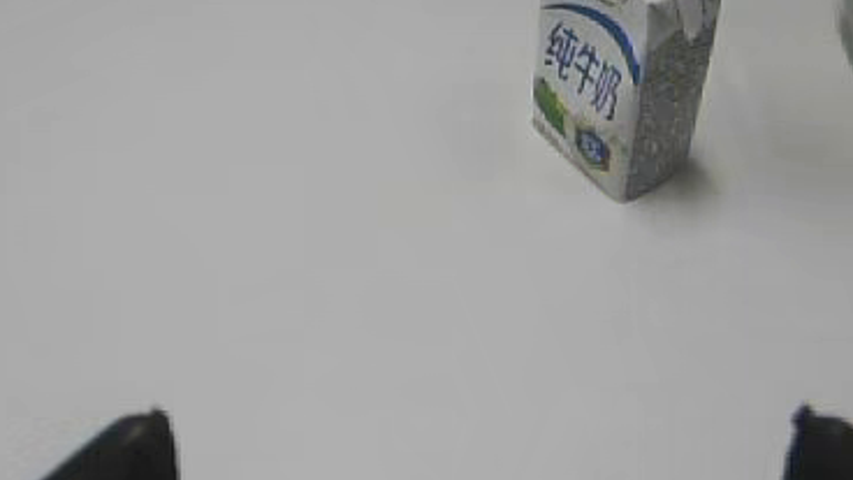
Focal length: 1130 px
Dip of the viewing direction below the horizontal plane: 46°
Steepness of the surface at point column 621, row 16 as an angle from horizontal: 86°
